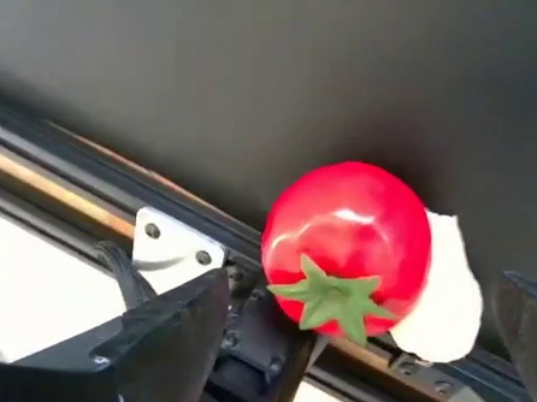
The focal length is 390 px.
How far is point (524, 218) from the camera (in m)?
0.174
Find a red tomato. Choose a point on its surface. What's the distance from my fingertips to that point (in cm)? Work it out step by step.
Where the fingertips would meet: pixel (349, 289), depth ≈ 11.0 cm
Red tomato: pixel (348, 226), depth ≈ 13.3 cm
Forward = object depth - fingertip depth = 13.3 - 11.0 = 2.3 cm
Right of the fingertips ≈ 0.2 cm
Down from the fingertips ≈ -1.7 cm
Total distance = √(forward² + right² + down²) = √(2.3² + 0.2² + (-1.7)²) = 2.9 cm
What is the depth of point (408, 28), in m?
0.146
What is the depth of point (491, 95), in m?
0.150
